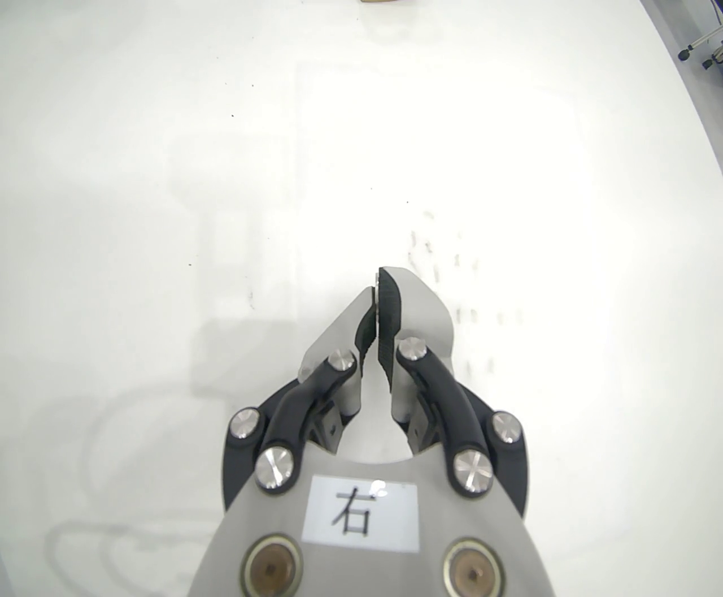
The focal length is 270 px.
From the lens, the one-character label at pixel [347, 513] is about 4.9 centimetres away.
